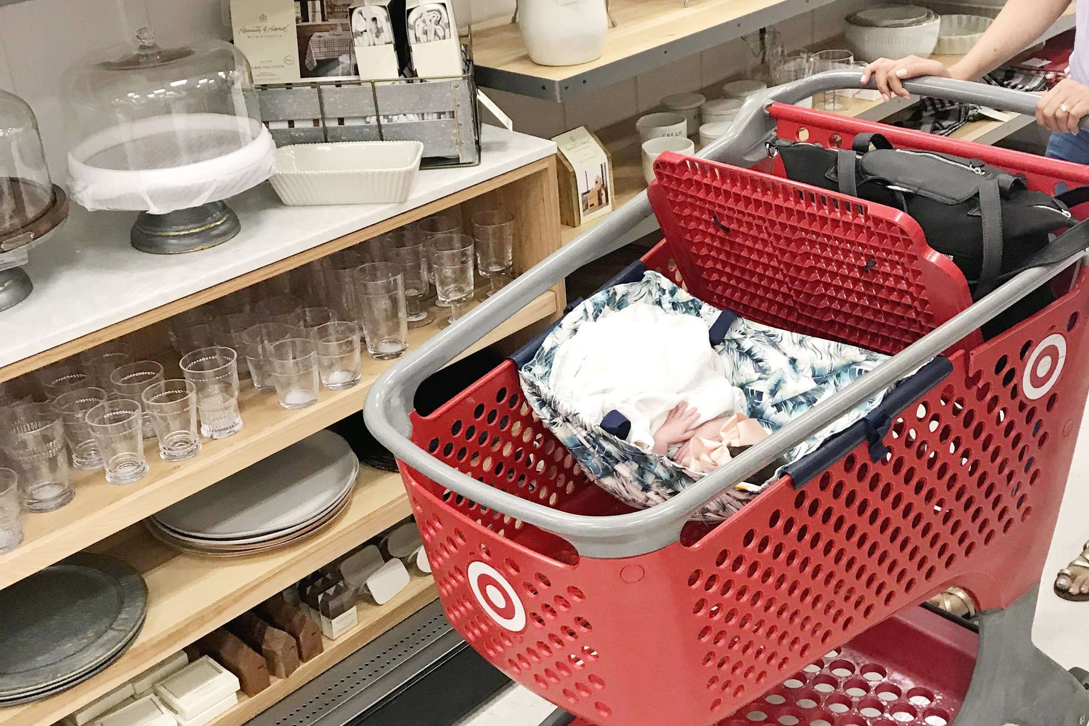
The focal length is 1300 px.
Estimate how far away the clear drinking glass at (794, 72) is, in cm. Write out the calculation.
Endpoints: (802, 50), (802, 105)
Actual size ≈ 14.4 cm
Size in pixels = 105 - 50 = 55 px
Depth = focal length * actual size / size in pixels = 1300 * 14.4 / 55 = 340.4 cm
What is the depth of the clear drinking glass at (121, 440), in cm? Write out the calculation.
Endpoints: (110, 399), (126, 483)
Actual size ≈ 12.6 cm
Size in pixels = sqrt((126 - 110)^2 + (483 - 399)^2) = 86 px
Depth = focal length * actual size / size in pixels = 1300 * 12.6 / 86 = 190.5 cm
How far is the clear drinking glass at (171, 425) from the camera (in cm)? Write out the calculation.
Endpoints: (168, 379), (178, 461)
Actual size ≈ 12.5 cm
Size in pixels = sqrt((178 - 168)^2 + (461 - 379)^2) = 83 px
Depth = focal length * actual size / size in pixels = 1300 * 12.5 / 83 = 195.8 cm
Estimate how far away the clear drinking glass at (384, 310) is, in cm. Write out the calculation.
Endpoints: (376, 262), (390, 358)
Actual size ≈ 16.9 cm
Size in pixels = sqrt((390 - 376)^2 + (358 - 262)^2) = 97 px
Depth = focal length * actual size / size in pixels = 1300 * 16.9 / 97 = 226.5 cm
